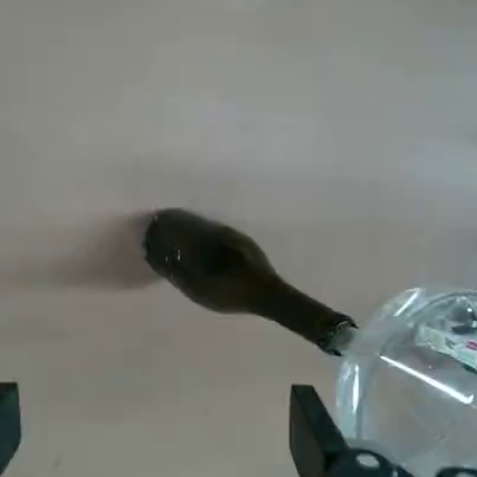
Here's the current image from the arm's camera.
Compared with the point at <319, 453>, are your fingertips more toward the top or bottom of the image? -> top
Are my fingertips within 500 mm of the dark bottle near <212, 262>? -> yes
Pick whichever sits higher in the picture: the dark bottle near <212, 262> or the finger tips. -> the dark bottle near <212, 262>
